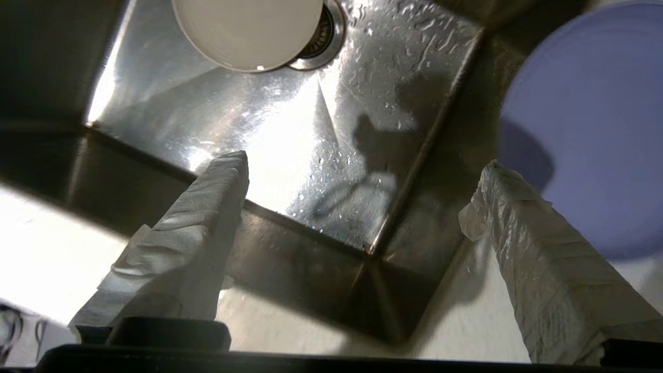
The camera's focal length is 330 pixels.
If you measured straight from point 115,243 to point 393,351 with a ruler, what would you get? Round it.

around 0.27m

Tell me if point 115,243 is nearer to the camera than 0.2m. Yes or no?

no

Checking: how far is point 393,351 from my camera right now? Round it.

around 0.31m

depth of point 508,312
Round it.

around 0.30m

